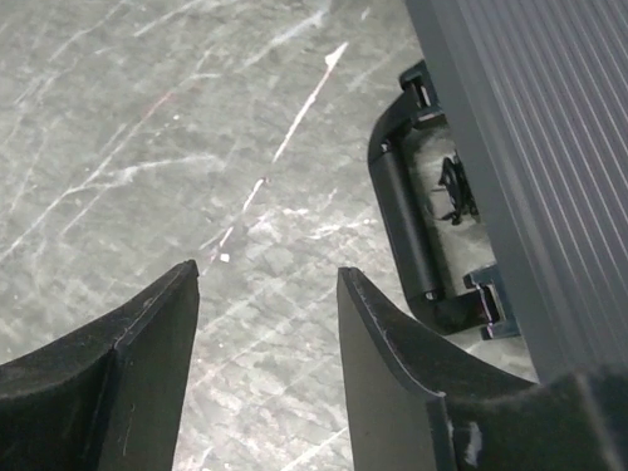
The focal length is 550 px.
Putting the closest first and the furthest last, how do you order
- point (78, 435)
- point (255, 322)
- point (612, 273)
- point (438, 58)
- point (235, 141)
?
1. point (78, 435)
2. point (612, 273)
3. point (438, 58)
4. point (255, 322)
5. point (235, 141)

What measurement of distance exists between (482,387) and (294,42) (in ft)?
1.217

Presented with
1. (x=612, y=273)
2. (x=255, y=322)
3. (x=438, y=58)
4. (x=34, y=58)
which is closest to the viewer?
(x=612, y=273)

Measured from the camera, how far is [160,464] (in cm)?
11.0

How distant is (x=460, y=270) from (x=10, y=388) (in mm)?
287

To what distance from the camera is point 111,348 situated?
3.41 inches

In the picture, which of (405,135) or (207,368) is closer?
(405,135)

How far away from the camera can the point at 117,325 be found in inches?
3.86

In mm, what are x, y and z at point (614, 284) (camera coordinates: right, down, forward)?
(112, 18, 209)

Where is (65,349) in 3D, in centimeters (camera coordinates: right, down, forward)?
(-4.1, 1.9, 8.8)

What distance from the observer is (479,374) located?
79mm

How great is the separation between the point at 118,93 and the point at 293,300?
0.815 ft

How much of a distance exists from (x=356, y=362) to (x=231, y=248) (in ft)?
0.936

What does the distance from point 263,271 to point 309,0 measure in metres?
0.208

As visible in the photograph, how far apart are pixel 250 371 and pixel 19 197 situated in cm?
28.5

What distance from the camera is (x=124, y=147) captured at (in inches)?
17.51

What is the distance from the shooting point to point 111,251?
0.428m

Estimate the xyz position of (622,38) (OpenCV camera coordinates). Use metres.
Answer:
(0.126, -0.081, 0.224)

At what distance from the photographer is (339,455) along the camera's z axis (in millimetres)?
331

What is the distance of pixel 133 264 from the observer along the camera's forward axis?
1.368 ft

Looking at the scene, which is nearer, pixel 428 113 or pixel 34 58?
pixel 428 113

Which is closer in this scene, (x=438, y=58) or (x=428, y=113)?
(x=438, y=58)

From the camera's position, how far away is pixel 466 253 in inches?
12.77
